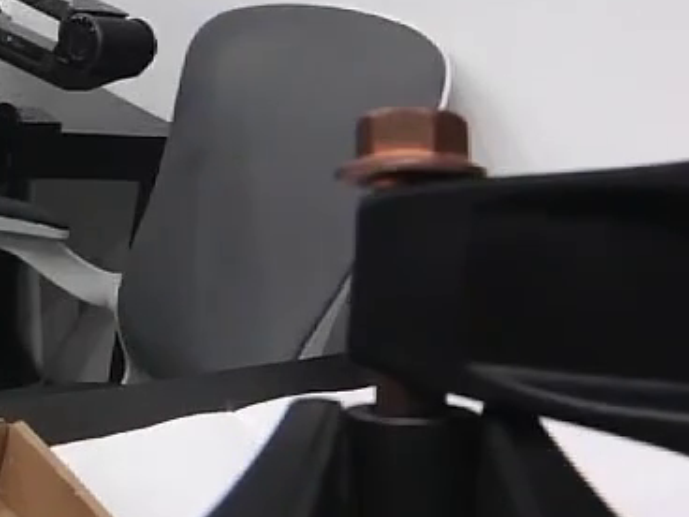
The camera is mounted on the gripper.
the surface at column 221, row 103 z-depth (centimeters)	115.1
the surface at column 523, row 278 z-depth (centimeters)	10.5
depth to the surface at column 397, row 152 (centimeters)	11.0
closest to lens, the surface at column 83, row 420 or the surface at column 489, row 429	surface at column 489, row 429
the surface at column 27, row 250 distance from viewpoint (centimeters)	125.4
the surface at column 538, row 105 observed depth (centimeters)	89.8
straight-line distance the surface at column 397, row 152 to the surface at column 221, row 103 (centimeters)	106.8
